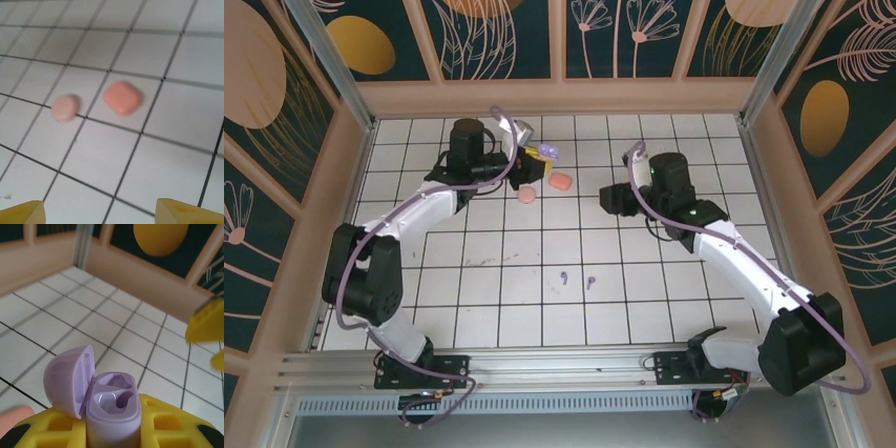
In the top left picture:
the pink case @ x=65, y=108 forward distance from tips along the gripper's axis ... 27 centimeters
the salmon-orange case @ x=122, y=97 approach-axis distance ahead of gripper ... 25 centimeters
